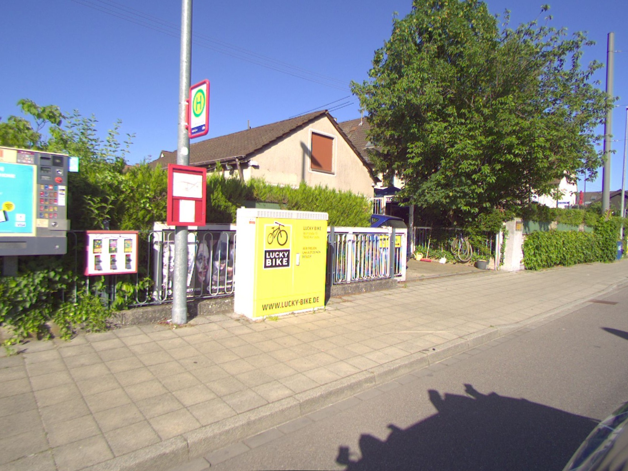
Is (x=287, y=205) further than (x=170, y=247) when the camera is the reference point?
Yes

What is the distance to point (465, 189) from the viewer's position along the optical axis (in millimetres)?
12311

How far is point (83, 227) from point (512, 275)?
36.2ft

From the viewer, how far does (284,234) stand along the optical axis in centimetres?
565

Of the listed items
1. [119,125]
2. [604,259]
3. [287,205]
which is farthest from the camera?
[604,259]

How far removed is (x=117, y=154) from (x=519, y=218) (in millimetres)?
12031

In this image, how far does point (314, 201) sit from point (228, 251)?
6.60 ft

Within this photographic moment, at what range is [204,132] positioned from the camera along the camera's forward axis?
4.60m

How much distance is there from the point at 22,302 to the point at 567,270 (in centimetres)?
1512

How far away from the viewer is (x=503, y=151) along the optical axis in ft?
36.1

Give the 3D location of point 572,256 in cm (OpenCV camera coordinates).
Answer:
(1036, 80, 1609)

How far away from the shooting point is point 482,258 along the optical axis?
518 inches

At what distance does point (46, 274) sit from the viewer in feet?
13.6

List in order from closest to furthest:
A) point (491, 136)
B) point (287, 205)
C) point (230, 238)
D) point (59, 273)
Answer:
point (59, 273) < point (230, 238) < point (287, 205) < point (491, 136)

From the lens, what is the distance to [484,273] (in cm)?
1138

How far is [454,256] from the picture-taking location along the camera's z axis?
45.8ft

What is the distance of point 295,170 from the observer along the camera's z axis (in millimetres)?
13286

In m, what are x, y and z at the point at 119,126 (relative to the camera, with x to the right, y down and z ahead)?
(-2.55, -1.37, 4.99)

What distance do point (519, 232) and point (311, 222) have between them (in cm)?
948

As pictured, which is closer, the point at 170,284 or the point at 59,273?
the point at 59,273

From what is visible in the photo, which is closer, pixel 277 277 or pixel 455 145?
pixel 277 277

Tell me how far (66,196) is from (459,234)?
41.3ft

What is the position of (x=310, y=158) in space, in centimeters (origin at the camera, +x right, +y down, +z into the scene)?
(-14, -262, 1378)
